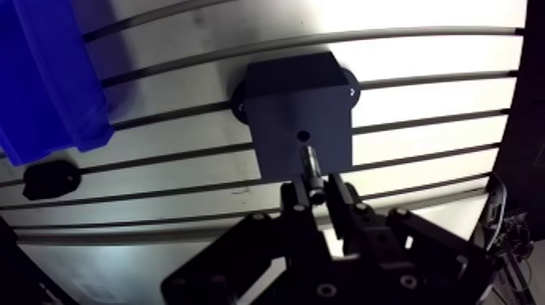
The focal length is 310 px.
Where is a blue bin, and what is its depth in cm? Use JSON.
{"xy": [41, 72], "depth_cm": 18.3}
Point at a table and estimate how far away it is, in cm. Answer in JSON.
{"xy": [430, 49], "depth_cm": 24.9}
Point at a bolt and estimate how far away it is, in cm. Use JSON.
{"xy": [310, 162], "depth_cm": 18.9}
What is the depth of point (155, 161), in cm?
33.6
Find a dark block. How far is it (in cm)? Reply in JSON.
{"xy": [296, 105], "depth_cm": 21.1}
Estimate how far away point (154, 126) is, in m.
0.31
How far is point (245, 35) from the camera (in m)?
0.25
